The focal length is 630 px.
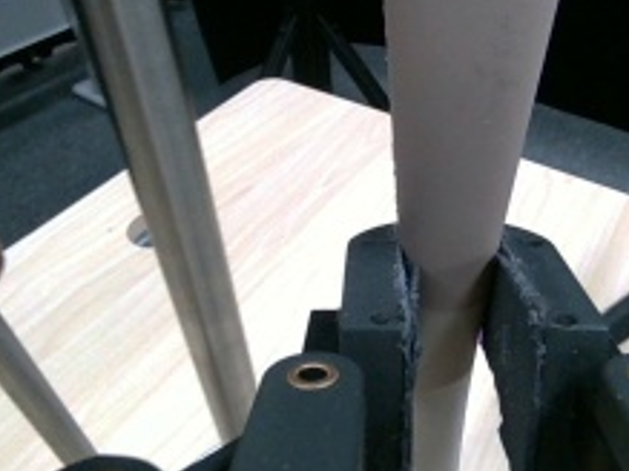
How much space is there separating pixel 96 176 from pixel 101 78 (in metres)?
1.683

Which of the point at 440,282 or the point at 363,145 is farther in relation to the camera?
the point at 363,145

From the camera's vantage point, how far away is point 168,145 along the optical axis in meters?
0.152

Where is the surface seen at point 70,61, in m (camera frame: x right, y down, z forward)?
(-0.814, -0.587, 2.217)

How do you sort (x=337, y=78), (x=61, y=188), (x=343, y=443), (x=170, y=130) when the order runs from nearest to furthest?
(x=343, y=443)
(x=170, y=130)
(x=61, y=188)
(x=337, y=78)

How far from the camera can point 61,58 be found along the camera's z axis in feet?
7.316

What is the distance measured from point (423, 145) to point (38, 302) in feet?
1.562

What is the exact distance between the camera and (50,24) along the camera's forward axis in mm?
1822

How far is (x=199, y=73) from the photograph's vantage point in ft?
6.966

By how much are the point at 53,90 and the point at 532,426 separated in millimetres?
2232

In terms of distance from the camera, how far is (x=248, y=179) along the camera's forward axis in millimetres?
586

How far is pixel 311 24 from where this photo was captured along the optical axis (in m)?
1.705

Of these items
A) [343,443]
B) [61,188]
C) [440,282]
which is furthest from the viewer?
[61,188]

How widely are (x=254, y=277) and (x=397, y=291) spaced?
0.417 meters

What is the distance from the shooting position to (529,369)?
76 millimetres

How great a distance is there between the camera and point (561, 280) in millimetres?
83

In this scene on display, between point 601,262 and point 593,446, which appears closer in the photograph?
point 593,446

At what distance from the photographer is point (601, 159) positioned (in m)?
1.467

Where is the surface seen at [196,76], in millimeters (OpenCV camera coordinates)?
(-379, -524, 2115)

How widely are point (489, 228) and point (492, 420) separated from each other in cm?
33.6

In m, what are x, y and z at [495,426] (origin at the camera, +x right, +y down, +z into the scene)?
(0.115, 0.121, 0.384)

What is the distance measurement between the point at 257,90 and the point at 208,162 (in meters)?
0.133

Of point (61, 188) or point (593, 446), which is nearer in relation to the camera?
point (593, 446)
